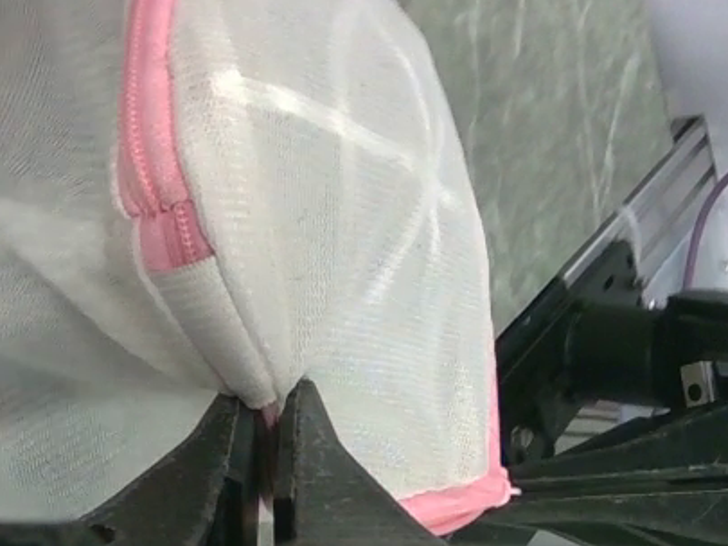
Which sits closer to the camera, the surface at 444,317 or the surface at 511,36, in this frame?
The surface at 444,317 is nearer the lens.
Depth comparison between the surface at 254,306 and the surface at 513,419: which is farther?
The surface at 513,419 lies farther out.
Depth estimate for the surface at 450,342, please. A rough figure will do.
The surface at 450,342 sits about 19 centimetres away.
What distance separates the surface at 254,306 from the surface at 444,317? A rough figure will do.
~8 centimetres
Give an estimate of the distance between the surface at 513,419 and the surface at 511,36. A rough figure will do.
They're about 23 centimetres apart.
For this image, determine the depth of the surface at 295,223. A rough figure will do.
About 14 centimetres.
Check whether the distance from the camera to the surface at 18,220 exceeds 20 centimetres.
no
